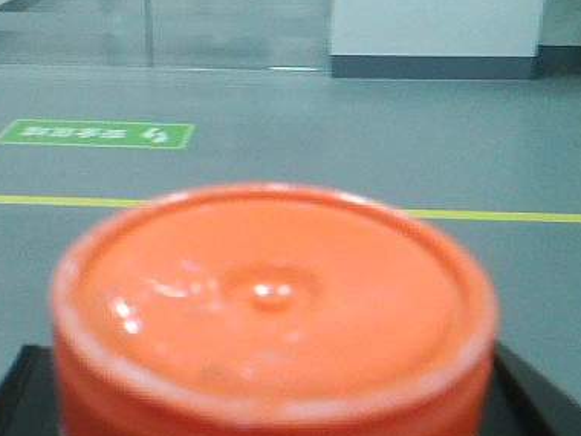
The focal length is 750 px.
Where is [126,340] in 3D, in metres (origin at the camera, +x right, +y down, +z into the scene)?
(-0.017, 0.013, 0.079)

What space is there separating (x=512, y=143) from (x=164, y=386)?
3125 millimetres

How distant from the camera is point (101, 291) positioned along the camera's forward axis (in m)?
0.085

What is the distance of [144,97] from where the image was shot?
3.567 m

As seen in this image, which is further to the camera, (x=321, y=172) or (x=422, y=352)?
(x=321, y=172)

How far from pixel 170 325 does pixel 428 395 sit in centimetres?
2.7

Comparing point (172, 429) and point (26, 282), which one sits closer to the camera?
point (172, 429)

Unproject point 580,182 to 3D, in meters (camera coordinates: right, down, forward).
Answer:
(1.007, -0.125, 2.719)

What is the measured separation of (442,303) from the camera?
0.087 metres

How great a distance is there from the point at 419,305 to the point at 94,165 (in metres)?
2.803

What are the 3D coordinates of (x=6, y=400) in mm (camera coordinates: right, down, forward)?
(-38, 25, 102)

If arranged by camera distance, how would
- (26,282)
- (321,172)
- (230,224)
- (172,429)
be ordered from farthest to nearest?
1. (321,172)
2. (26,282)
3. (230,224)
4. (172,429)

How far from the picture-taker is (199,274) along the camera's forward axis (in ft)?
0.290

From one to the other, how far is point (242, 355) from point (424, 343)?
1.9cm

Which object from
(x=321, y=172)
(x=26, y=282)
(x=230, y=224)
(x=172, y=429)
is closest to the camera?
(x=172, y=429)

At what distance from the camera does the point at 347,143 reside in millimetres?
3027

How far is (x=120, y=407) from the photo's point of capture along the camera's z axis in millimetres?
75

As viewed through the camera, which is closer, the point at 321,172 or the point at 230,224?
the point at 230,224

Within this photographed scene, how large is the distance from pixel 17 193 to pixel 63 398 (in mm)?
2611

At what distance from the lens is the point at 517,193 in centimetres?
262.0

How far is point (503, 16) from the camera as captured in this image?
3739 millimetres

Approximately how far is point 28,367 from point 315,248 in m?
0.050

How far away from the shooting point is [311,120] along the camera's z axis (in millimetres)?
3289
